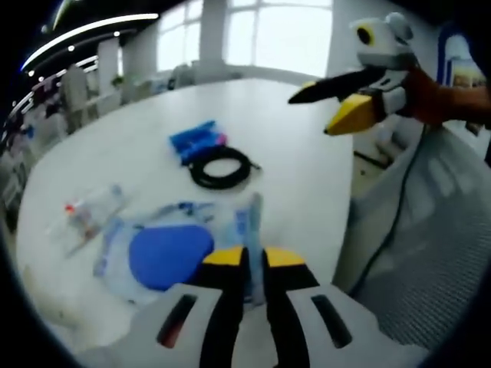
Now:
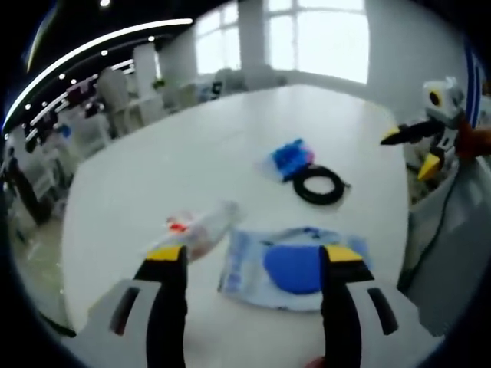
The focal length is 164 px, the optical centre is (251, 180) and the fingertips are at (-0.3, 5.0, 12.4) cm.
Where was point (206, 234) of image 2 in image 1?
[91, 217]
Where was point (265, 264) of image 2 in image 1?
[129, 250]
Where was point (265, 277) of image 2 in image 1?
[127, 265]
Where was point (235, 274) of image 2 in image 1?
[104, 259]
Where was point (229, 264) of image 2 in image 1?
[102, 249]
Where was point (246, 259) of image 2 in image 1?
[115, 244]
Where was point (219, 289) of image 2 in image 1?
[92, 271]
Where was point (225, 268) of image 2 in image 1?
[99, 252]
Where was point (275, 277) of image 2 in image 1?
[133, 266]
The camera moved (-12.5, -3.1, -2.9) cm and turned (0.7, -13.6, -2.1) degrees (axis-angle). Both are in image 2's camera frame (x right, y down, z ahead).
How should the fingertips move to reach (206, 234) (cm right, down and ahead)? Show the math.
Match in image 1: (91, 217)
Lens distortion: too large to triangulate
Depth ≈ 22.6 cm
Right of the camera ≈ -6.7 cm
Down from the camera ≈ 8.0 cm
From the fingertips = (right, down, depth) - fingertips = (-6.7, 8.0, 22.6) - (-0.3, 5.0, 12.4) = (-6.4, 3.0, 10.2) cm
Is that point where the fingertips would close? no
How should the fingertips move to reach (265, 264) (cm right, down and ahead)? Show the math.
Match in image 1: (129, 250)
Lens distortion: too large to triangulate
Depth ≈ 19.5 cm
Right of the camera ≈ 1.7 cm
Down from the camera ≈ 11.1 cm
From the fingertips = (right, down, depth) - fingertips = (1.7, 11.1, 19.5) - (-0.3, 5.0, 12.4) = (2.0, 6.1, 7.1) cm
Is that point where the fingertips would close? no
